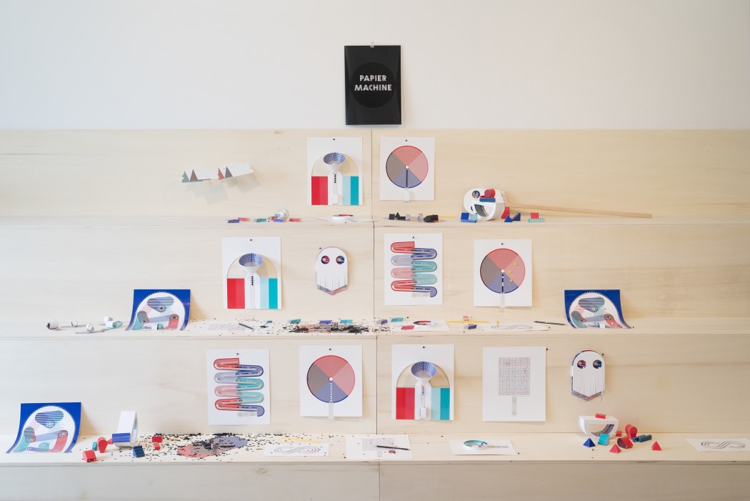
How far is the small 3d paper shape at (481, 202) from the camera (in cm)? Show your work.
Opposite edges: (462, 204), (506, 204)
Actual size ≈ 18.1 cm
Size in the image = 506 − 462 = 44 px
Focal length ≈ 1040 px
Depth = focal length × actual size ÷ size in the image = 1040 × 18.1 ÷ 44 = 427.8 cm
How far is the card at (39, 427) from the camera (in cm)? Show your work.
Opposite edges: (7, 452), (80, 402)
Actual size ≈ 29.9 cm
Size in the image = √((80 − 7)² + (452 − 402)²) = 88 px
Depth = focal length × actual size ÷ size in the image = 1040 × 29.9 ÷ 88 = 353.4 cm
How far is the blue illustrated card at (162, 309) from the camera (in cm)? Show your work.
Opposite edges: (132, 309), (190, 309)
Actual size ≈ 20.7 cm
Size in the image = 190 − 132 = 58 px
Depth = focal length × actual size ÷ size in the image = 1040 × 20.7 ÷ 58 = 371.2 cm
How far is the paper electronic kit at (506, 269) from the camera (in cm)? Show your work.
Opposite edges: (502, 239), (502, 308)
Actual size ≈ 25.0 cm
Size in the image = 308 − 239 = 69 px
Depth = focal length × actual size ÷ size in the image = 1040 × 25.0 ÷ 69 = 376.8 cm
